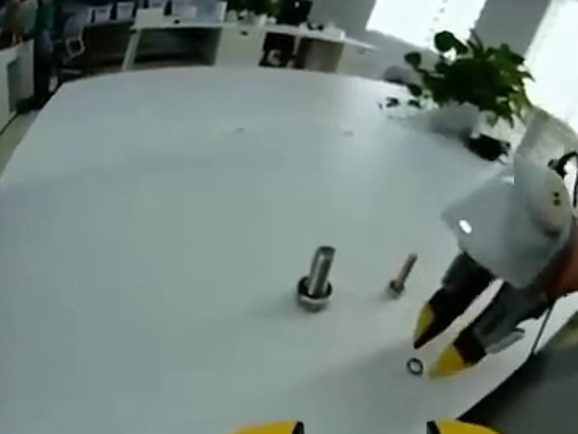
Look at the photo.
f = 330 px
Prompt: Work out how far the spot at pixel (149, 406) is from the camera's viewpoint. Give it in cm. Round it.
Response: 22

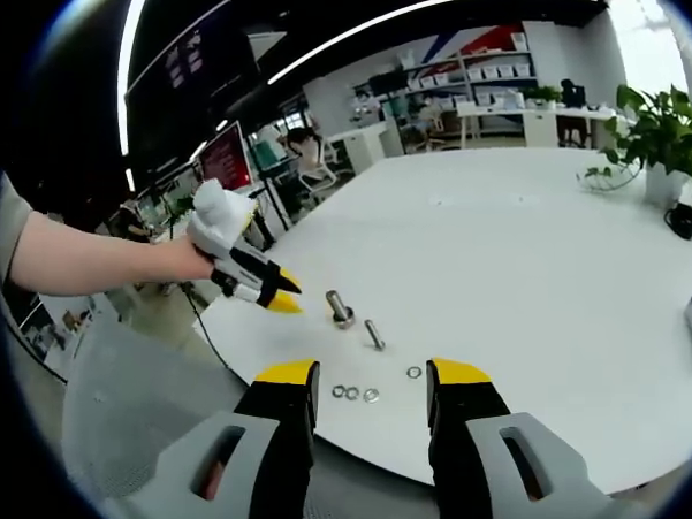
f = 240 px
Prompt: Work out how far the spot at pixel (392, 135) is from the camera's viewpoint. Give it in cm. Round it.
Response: 371

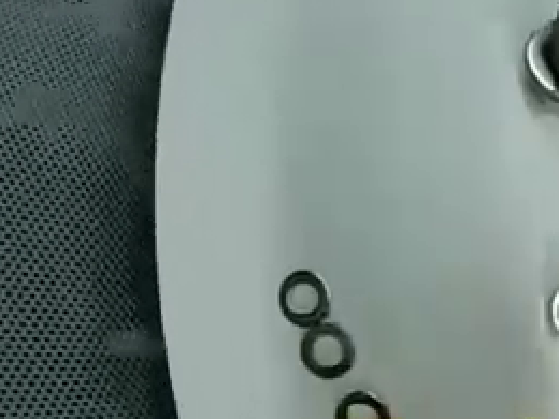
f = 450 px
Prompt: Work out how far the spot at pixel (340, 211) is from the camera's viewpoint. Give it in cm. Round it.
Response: 17

